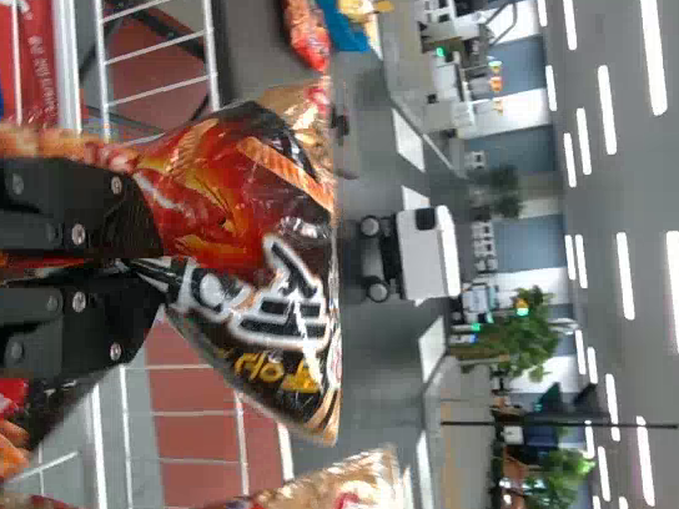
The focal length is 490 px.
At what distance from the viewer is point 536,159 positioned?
940.1cm

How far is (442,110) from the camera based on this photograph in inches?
282.71

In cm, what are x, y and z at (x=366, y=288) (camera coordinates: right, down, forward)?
(21.8, 28.4, 404.6)

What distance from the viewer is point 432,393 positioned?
5.755 meters

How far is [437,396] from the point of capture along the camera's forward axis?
584.6cm

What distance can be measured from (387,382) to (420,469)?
4.443ft

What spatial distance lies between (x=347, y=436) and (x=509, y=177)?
297.56 inches

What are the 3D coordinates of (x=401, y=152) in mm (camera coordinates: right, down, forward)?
(723, -1196, 5831)

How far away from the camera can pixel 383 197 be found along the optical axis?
487.1cm

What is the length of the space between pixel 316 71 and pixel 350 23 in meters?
0.193

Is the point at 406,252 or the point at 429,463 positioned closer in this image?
the point at 406,252

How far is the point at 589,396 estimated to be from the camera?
15.601 feet

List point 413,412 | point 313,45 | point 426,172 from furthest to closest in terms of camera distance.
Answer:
1. point 426,172
2. point 413,412
3. point 313,45

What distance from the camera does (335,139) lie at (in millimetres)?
1336

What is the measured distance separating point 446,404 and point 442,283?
2.959 meters

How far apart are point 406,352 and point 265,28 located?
4.433 meters

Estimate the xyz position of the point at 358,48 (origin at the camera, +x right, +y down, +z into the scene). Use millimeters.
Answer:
(57, -611, 1464)

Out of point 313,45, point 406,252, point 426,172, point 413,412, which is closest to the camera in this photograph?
point 313,45

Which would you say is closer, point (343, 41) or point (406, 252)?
point (343, 41)

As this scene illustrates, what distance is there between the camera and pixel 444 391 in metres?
6.172

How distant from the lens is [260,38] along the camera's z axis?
0.970 m

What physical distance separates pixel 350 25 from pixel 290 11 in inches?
12.31

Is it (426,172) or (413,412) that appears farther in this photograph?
(426,172)
